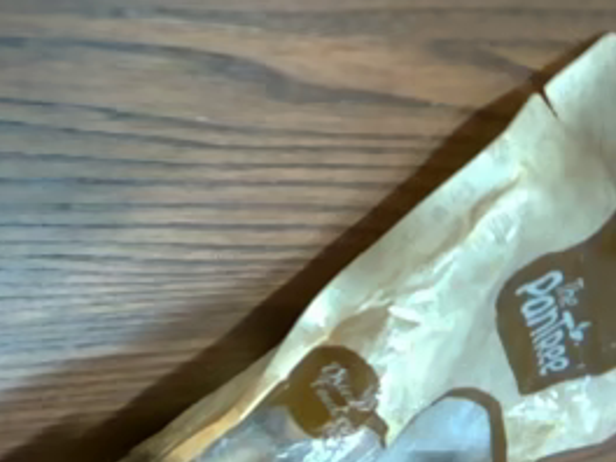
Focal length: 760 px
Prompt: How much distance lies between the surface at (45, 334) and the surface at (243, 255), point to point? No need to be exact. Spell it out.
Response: Fifty-one millimetres.

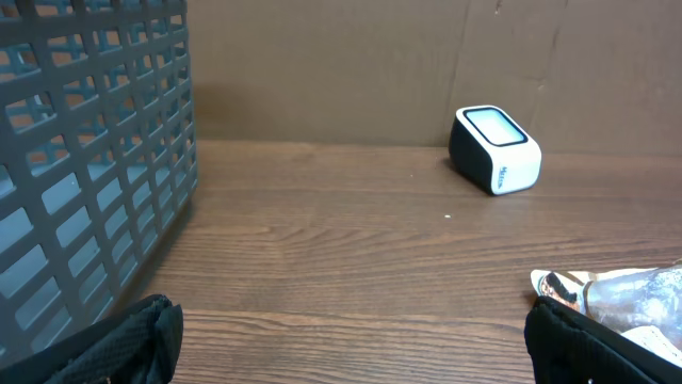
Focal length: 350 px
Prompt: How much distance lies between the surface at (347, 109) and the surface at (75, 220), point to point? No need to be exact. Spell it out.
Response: Four hundred fifty-four millimetres.

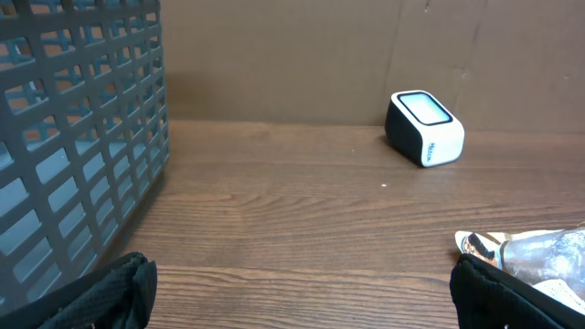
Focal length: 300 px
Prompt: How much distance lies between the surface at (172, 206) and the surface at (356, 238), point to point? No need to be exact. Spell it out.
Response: Two hundred thirty-four millimetres.

